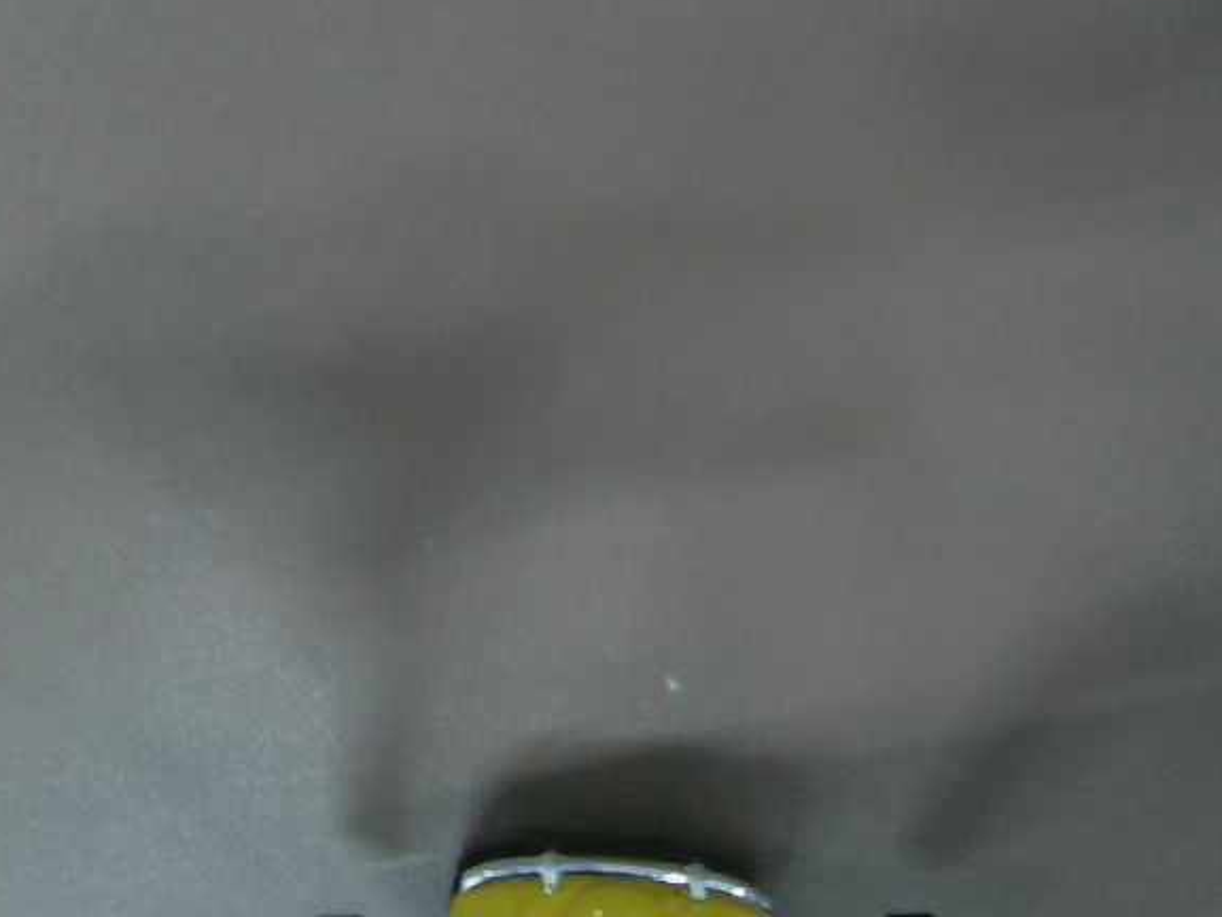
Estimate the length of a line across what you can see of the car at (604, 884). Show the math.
Actual span ≈ 4.1 cm
Edges: (457, 884), (747, 884)
Span in pixels = 747 − 457 = 290 px
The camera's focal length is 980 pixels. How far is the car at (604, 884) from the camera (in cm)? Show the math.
Depth = focal length × actual span / span in pixels = 980 × 4.1 / 290 = 13.9 cm
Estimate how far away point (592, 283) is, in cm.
9.7
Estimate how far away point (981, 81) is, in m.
0.087
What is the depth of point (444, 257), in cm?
9.5
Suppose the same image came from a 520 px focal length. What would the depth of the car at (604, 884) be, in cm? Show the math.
Depth = focal length × actual span / span in pixels = 520 × 4.1 / 290 = 7.4 cm
